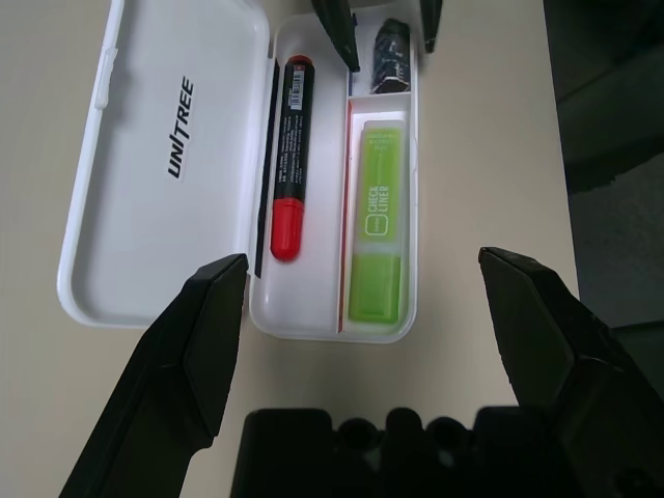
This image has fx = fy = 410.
[request] Please report the distance between the lens and the marker seen at (293, 156). (Unit: cm) Leave out the unit.
[reply] 23.3
[request] How far from the marker seen at (293, 156) is the divider seen at (350, 209) (cm)? Leave out the unit.
[reply] 4.4
[request] how far between point (277, 422) and point (223, 35)
(Unit: cm) Leave out the unit.
[reply] 23.0
[request] Point (148, 195) from point (538, 253), distance (cm)? Leave out the unit.
[reply] 19.2
